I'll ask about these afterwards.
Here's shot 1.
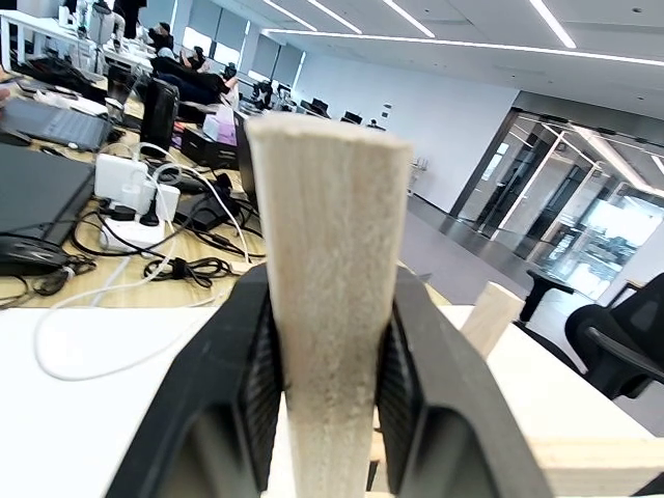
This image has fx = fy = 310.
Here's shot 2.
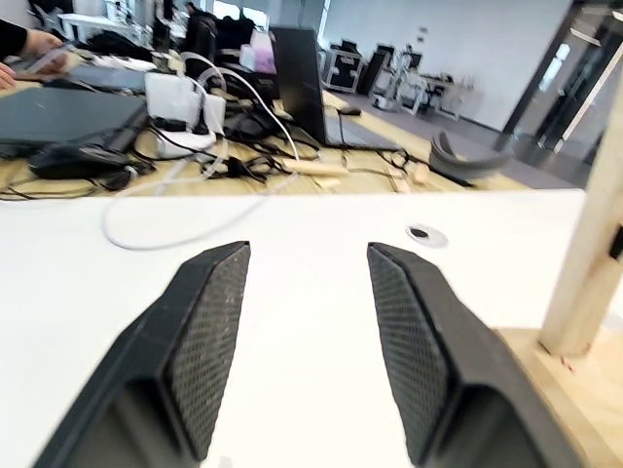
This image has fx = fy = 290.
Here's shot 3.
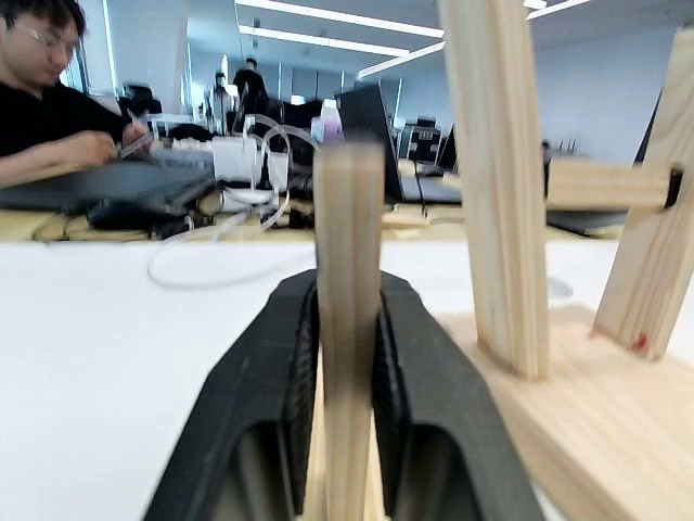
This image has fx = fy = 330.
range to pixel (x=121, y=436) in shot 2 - 50mm
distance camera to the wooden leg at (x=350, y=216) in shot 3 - 66mm
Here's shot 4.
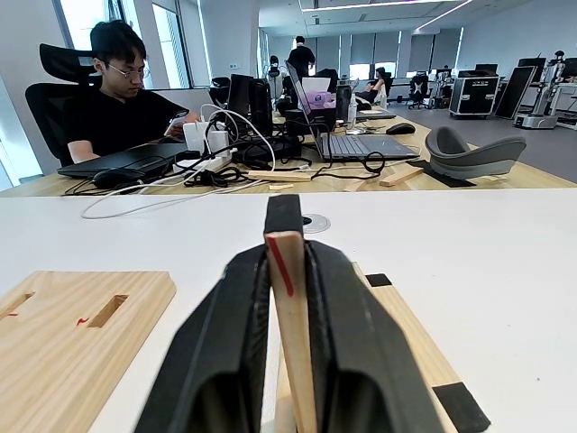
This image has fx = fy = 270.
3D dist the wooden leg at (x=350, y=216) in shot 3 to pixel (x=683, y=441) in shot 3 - 185mm
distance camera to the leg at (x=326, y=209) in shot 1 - 56mm
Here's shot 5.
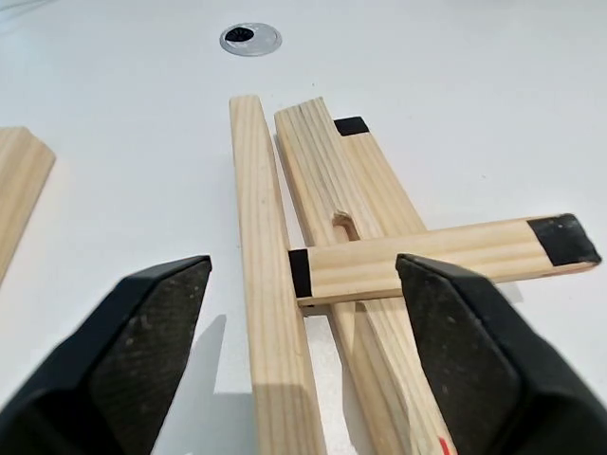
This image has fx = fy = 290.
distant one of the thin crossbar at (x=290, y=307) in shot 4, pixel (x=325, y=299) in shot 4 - the thin crossbar at (x=290, y=307) in shot 4
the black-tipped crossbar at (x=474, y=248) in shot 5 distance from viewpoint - 126mm
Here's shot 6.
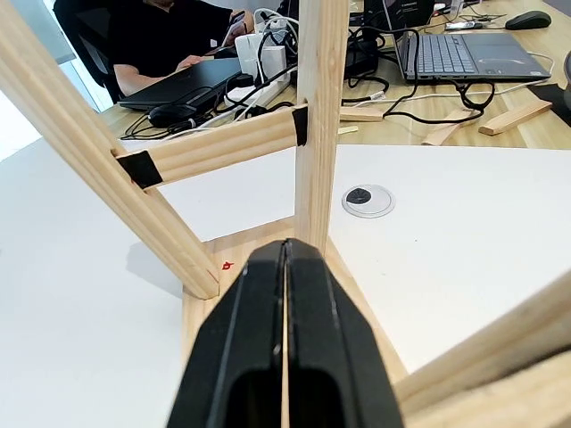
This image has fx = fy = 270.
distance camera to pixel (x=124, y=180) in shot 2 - 392mm
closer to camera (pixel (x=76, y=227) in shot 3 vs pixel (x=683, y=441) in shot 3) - pixel (x=683, y=441) in shot 3
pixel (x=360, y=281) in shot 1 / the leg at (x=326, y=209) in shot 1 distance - 16mm
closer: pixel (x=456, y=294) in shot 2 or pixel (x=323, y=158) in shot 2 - pixel (x=456, y=294) in shot 2
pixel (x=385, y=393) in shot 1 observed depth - 69mm
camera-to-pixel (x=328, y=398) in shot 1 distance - 75mm
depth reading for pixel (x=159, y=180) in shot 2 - 423mm
